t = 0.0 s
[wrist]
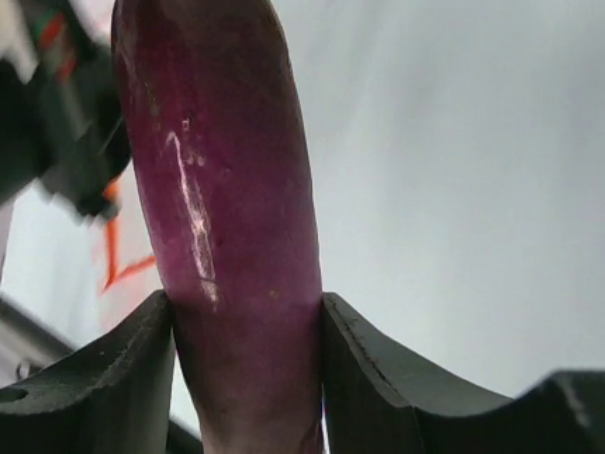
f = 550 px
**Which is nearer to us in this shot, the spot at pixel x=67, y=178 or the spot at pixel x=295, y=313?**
spot at pixel x=295, y=313

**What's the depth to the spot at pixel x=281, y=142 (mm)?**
119

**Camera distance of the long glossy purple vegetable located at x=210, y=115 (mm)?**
110

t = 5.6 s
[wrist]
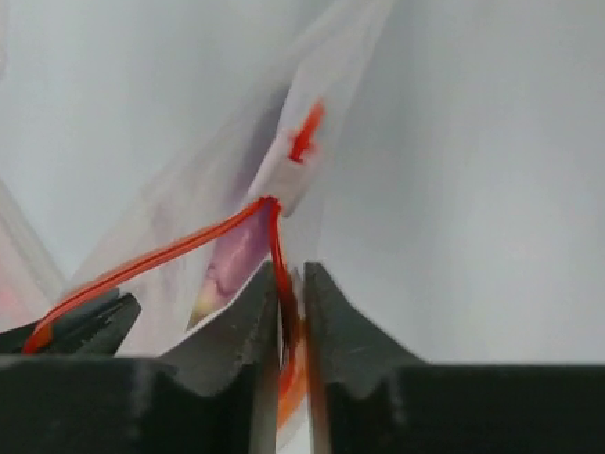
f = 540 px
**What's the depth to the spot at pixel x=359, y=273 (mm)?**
392

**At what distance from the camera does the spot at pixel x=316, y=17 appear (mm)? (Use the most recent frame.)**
366

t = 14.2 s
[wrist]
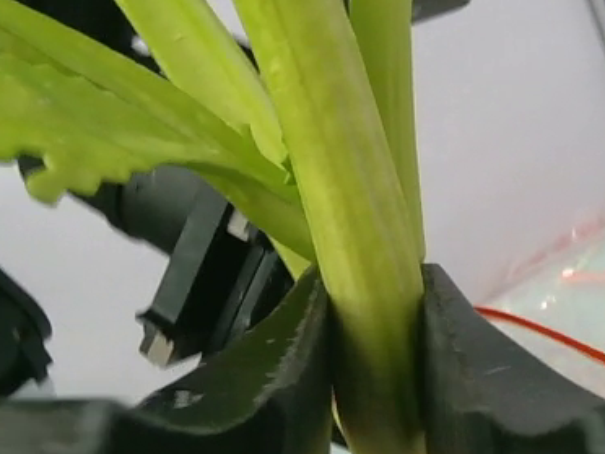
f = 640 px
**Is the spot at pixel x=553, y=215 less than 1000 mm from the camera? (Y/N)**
Y

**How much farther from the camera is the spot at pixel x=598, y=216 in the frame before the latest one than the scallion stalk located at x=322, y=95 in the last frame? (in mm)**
218

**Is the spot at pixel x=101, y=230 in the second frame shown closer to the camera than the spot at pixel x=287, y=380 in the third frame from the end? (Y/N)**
N

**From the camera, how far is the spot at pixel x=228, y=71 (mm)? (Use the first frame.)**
110

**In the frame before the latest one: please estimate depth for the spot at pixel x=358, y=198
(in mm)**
381

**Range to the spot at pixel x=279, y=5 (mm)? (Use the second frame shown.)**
374

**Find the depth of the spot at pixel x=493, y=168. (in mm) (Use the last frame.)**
834

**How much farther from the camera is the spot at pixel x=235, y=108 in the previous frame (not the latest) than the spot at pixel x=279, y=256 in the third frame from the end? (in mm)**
280

